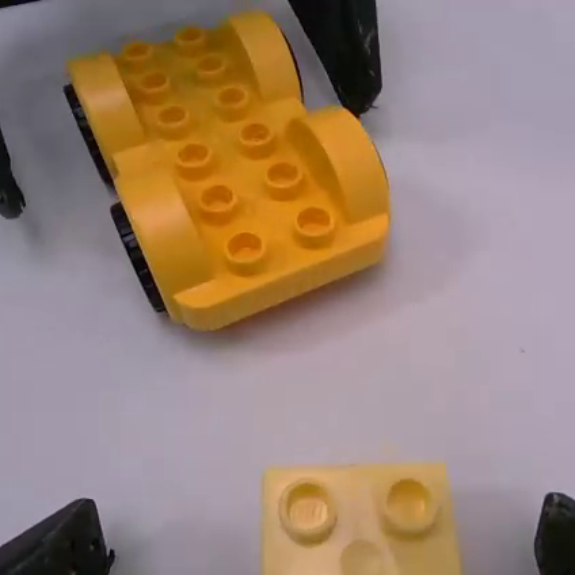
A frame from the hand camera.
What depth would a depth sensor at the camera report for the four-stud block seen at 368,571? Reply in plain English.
Relative to the camera, the four-stud block seen at 368,571 sits at a depth of 83 mm.
